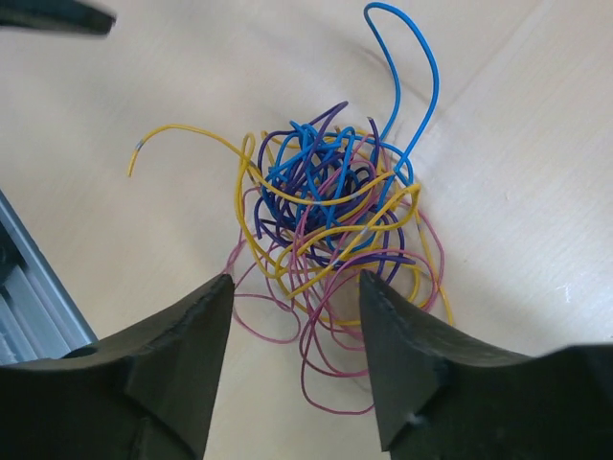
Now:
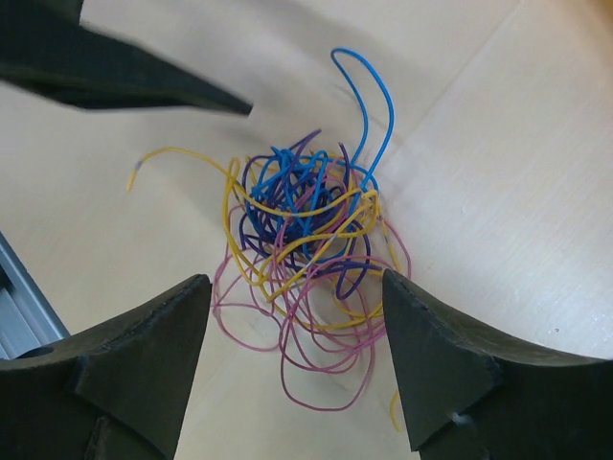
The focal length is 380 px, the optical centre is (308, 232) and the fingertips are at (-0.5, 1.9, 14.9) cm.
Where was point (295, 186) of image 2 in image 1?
[318, 168]
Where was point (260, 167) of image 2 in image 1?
[278, 144]
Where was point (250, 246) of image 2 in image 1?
[266, 232]
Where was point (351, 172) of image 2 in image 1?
[382, 152]
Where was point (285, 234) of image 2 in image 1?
[306, 221]
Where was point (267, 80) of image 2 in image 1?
[287, 43]
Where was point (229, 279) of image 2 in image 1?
[244, 265]
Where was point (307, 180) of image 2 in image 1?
[332, 162]
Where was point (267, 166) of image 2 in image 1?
[286, 143]
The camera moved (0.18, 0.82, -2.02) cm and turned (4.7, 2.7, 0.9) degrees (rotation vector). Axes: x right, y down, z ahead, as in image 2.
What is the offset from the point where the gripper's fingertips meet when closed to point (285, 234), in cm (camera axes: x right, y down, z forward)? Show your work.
Match in image 1: (306, 221)
Lens distortion: small
With the camera's turn undone = (306, 221) rotated by (-4.7, -2.7, -0.9) degrees = (288, 252)
Shift in y = 252 - 234 = 18 px
Pixels from centre = 252 - 232 = 20 px
Depth = (focal length × move down - pixels from centre × move ahead) / shift = (380 × 0.82 - 20 × (-2.02)) / 18 = (311.6 - (-40.4)) / 18 = 352 / 18 = 19.6 cm
Right of the camera = (x - centre x) × depth / focal length = (285 - 308) × 19.6 / 380 = -1.2 cm
Down from the camera = (y - centre y) × depth / focal length = (234 - 232) × 19.6 / 380 = 0.1 cm
From the fingertips = (right, down, depth) - fingertips = (-1.2, 0.1, 19.6) - (-0.5, 1.9, 14.9) = (-0.7, -1.8, 4.7) cm
If I closed now, would that point be between the fingertips? no
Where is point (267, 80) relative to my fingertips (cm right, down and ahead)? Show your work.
Match in image 1: (287, 43)
Lens distortion: small
With the camera's turn undone = (287, 43) rotated by (-4.7, -2.7, -0.9) degrees = (267, 80)
Shift in x = 267 - 267 = 0 px, too small to triangulate
Estimated depth ≈ 24.1 cm
Right of the camera ≈ -2.6 cm
Down from the camera ≈ -9.8 cm
From the fingertips = (right, down, depth) - fingertips = (-2.6, -9.8, 24.1) - (-0.5, 1.9, 14.9) = (-2.1, -11.7, 9.2) cm
If I closed now, would that point be between the fingertips? no
